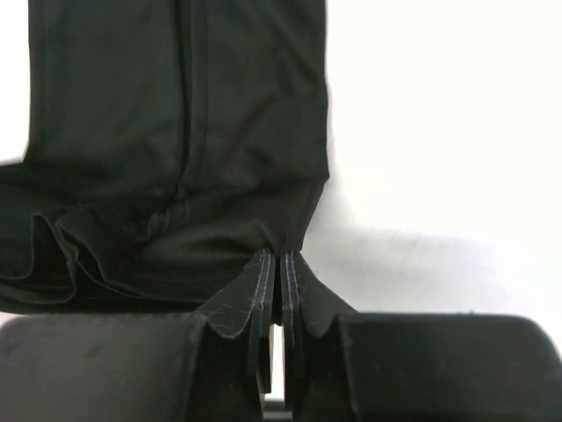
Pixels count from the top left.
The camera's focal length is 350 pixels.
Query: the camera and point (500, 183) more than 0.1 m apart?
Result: yes
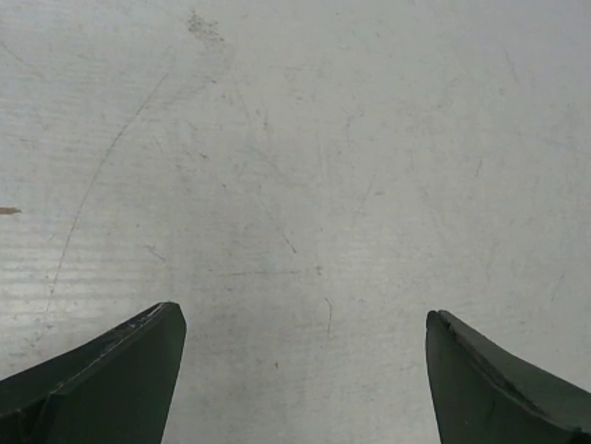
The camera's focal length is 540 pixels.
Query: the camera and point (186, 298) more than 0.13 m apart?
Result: yes
